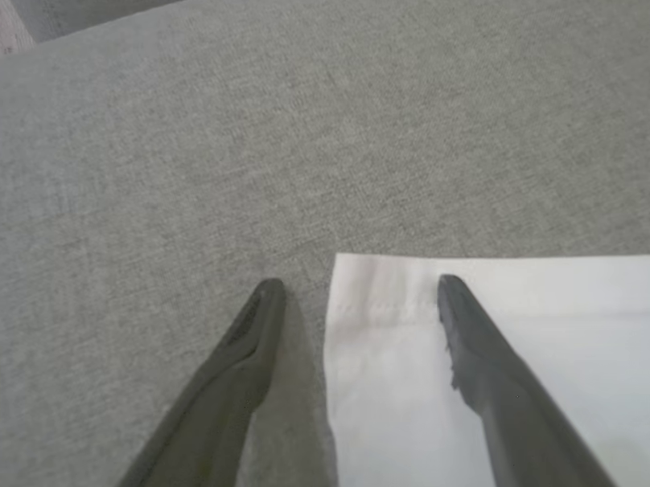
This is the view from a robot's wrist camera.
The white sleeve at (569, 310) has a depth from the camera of 9.3 cm.
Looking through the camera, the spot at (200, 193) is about 10.9 cm away.
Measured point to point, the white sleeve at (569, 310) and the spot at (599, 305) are 0.8 cm apart.
